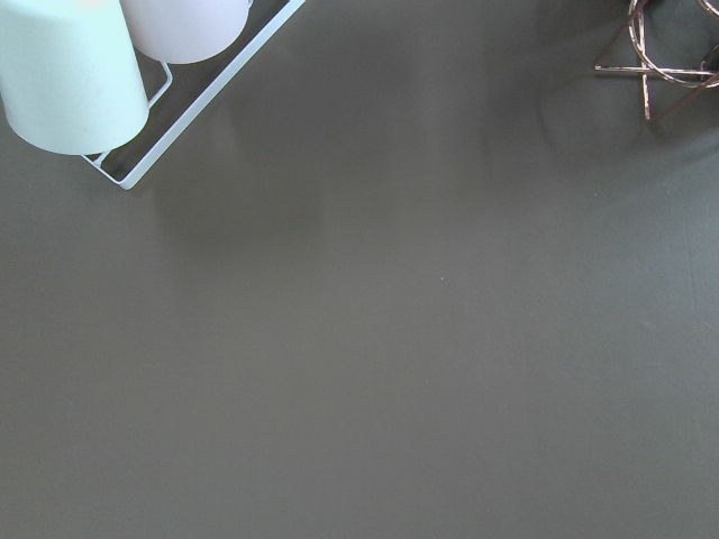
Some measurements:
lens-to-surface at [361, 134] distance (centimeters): 39.2
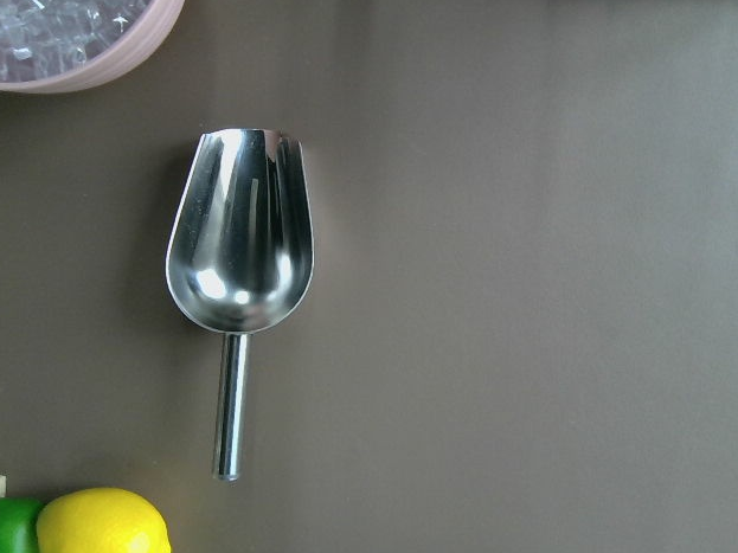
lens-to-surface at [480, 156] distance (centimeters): 40.0
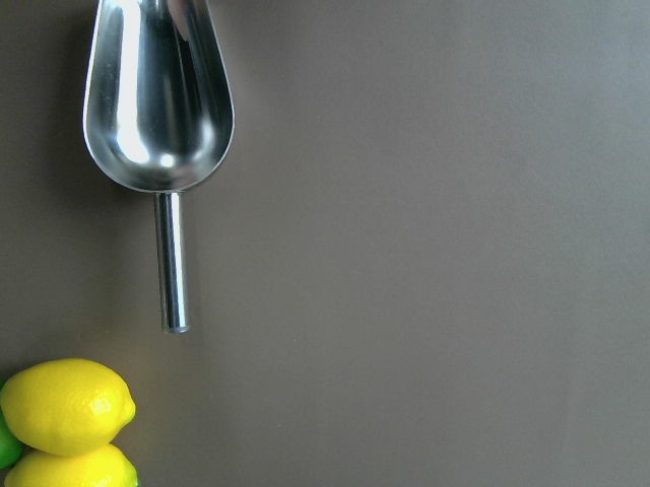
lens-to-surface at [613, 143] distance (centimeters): 37.9
